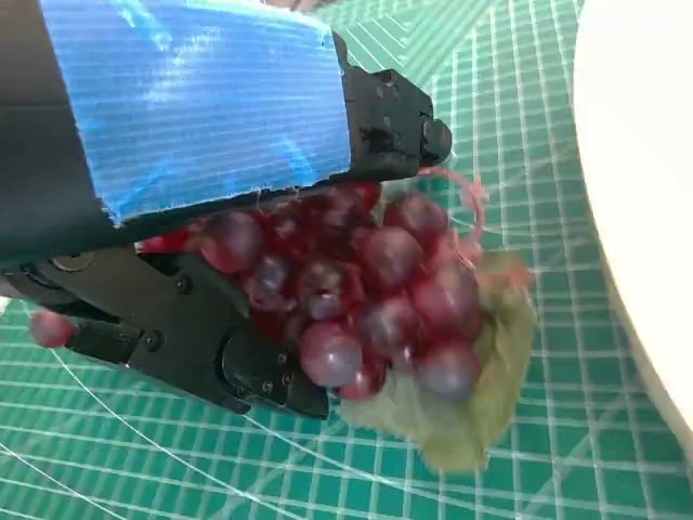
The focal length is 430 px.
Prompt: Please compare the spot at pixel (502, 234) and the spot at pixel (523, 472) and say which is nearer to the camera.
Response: the spot at pixel (523, 472)

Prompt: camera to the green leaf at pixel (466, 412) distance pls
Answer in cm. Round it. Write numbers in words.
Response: twelve centimetres

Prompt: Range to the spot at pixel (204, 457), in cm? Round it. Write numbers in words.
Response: fourteen centimetres

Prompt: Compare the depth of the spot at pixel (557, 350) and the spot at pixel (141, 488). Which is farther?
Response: the spot at pixel (141, 488)

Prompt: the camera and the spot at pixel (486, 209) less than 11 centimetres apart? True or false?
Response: false

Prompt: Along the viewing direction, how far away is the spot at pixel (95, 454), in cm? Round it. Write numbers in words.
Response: sixteen centimetres

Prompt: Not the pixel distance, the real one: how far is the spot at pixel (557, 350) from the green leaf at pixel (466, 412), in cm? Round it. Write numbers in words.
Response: three centimetres

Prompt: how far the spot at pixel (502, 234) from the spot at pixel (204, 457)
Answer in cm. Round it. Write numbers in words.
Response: thirteen centimetres

